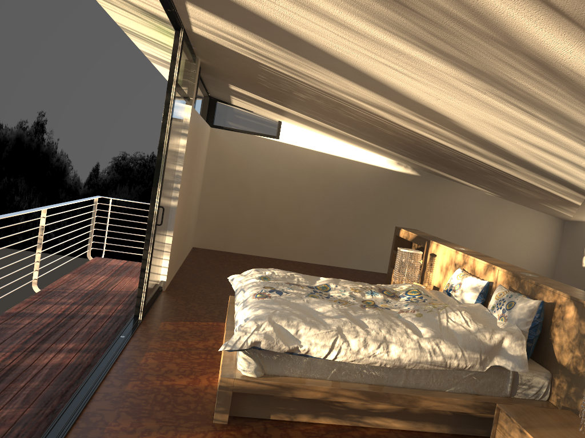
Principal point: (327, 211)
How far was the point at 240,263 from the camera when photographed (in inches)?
299

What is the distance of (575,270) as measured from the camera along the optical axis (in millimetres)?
8859

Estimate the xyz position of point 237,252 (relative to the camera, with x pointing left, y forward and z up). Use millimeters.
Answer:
(1498, 8410, -692)

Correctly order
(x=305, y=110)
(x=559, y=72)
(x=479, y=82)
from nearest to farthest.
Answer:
(x=559, y=72) < (x=479, y=82) < (x=305, y=110)

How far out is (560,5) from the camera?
186 centimetres

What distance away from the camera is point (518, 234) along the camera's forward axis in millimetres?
9209

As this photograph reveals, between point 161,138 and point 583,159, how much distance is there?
138 inches

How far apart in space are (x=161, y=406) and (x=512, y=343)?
85.2 inches

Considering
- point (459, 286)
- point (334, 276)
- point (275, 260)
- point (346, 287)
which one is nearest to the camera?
point (346, 287)

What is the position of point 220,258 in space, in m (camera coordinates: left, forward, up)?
(1.63, 7.69, -0.72)

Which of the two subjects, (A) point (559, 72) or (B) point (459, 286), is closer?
(A) point (559, 72)

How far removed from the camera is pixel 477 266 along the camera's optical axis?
448cm

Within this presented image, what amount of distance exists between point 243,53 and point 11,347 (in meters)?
2.83

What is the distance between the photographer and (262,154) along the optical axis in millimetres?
8339

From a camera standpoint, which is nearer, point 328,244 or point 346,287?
point 346,287

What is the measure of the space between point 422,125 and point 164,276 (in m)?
3.09

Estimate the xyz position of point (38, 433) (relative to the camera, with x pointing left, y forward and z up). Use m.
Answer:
(1.40, 2.44, -1.07)

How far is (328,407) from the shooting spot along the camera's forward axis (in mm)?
3010

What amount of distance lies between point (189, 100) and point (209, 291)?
2.09 m

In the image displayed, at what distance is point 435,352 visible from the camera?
122 inches

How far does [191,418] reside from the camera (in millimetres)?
2836

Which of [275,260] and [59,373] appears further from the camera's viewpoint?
[275,260]

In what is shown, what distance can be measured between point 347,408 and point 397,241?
13.3 ft
